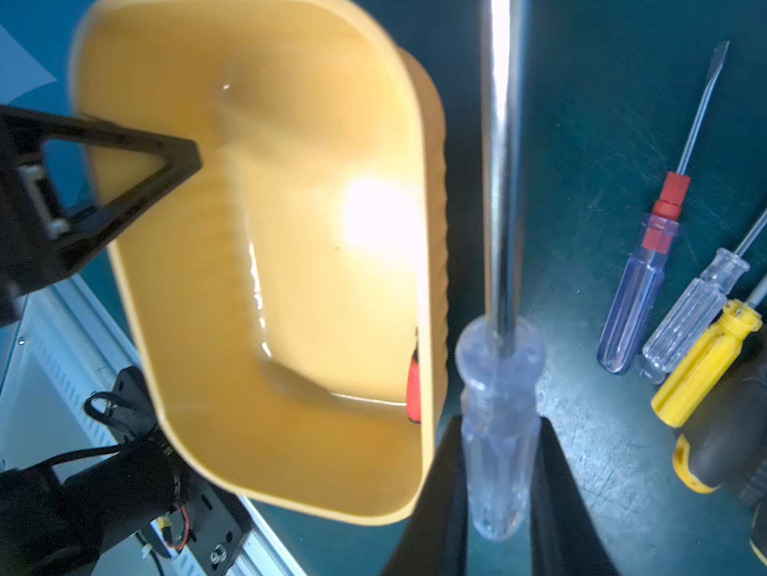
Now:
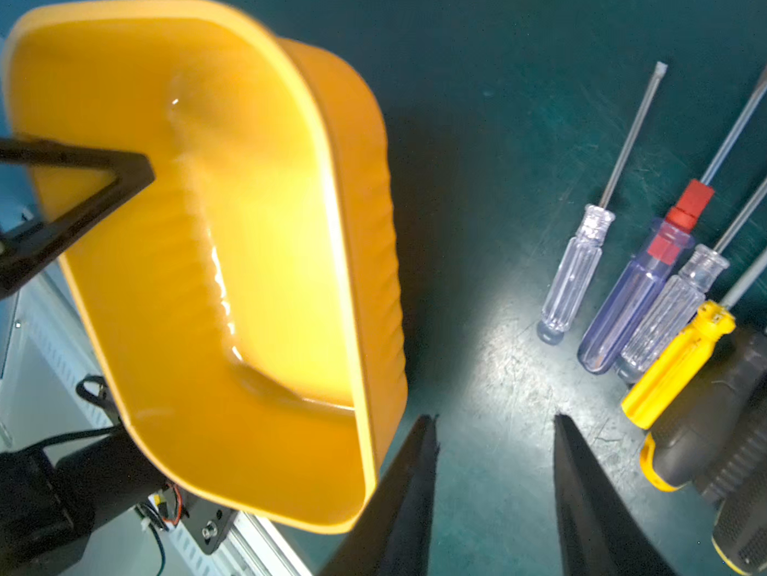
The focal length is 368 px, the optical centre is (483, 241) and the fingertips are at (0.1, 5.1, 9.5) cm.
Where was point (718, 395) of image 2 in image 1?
[750, 392]
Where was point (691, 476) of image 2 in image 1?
[726, 476]
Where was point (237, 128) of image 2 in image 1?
[286, 118]
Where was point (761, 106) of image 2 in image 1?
out of view
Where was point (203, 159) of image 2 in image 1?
[247, 149]
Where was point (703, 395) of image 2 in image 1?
[735, 392]
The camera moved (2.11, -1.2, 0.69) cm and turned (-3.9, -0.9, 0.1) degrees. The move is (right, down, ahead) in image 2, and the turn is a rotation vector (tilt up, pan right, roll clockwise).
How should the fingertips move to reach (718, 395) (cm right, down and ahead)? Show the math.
In image 1: (750, 392)
Lens distortion: small
Without the rotation = (750, 392) rotated by (3.9, 0.9, -0.1) degrees = (752, 365)
Parallax in x = 752 - 718 = 34 px
Pixels from centre = 752 - 483 = 269 px
Depth = (focal length * move right - pixels from centre * move ahead) / parallax = (368 * 2.11 - 269 * 0.69) / 34 = (776.48 - 185.61) / 34 = 590.87 / 34 = 17.4 cm
Right of the camera ≈ 11.1 cm
Down from the camera ≈ 6.8 cm
From the fingertips = (right, down, depth) - fingertips = (11.1, 6.8, 17.4) - (0.1, 5.1, 9.5) = (11.0, 1.7, 7.9) cm
Would closing now pinch that exact spot? no
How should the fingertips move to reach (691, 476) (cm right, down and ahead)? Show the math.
In image 1: (726, 476)
Lens distortion: small
Without the rotation = (726, 476) rotated by (3.9, 0.9, -0.1) degrees = (725, 444)
Parallax in x = 725 - 691 = 34 px
Pixels from centre = 725 - 483 = 242 px
Depth = (focal length * move right - pixels from centre * move ahead) / parallax = (368 * 2.11 - 242 * 0.69) / 34 = (776.48 - 166.98) / 34 = 609.5 / 34 = 17.9 cm
Right of the camera ≈ 10.1 cm
Down from the camera ≈ 10.6 cm
From the fingertips = (right, down, depth) - fingertips = (10.1, 10.6, 17.9) - (0.1, 5.1, 9.5) = (10.0, 5.5, 8.4) cm
Would closing now pinch that exact spot? no
